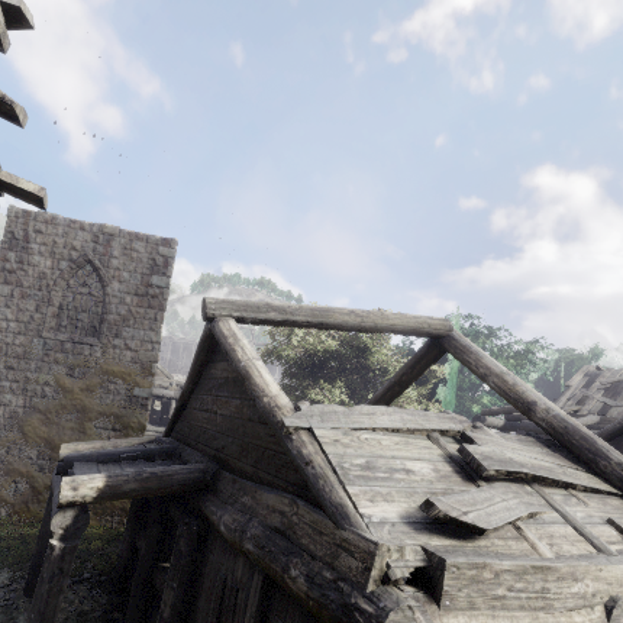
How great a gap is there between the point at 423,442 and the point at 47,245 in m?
15.4

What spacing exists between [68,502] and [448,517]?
5301 mm

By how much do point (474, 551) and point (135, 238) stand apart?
15974mm

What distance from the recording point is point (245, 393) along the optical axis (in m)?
6.66

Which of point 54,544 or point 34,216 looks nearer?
point 54,544

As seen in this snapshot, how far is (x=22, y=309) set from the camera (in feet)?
49.8

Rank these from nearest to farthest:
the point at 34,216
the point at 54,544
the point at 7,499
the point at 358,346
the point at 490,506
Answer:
the point at 490,506 < the point at 54,544 < the point at 7,499 < the point at 34,216 < the point at 358,346

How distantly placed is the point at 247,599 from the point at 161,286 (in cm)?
1351

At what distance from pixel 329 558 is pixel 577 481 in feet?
12.2

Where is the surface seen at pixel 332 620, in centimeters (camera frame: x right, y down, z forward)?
(16, 258, 373)

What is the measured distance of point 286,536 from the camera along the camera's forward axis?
480 centimetres

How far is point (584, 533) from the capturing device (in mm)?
5169

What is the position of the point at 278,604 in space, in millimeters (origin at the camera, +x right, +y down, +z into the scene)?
(-354, 3083, 4640)

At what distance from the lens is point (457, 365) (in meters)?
34.1

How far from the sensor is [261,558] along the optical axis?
4.90 metres

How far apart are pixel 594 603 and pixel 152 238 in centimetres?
1641

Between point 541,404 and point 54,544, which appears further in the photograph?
point 541,404

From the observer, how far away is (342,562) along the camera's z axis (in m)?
3.98

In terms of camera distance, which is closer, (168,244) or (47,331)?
(47,331)

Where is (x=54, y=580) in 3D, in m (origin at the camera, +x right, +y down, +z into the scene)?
(-3.71, 3.88, 6.00)

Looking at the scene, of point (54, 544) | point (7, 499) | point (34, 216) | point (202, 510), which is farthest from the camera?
point (34, 216)

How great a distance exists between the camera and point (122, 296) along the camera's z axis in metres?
16.5

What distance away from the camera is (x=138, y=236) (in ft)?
56.1
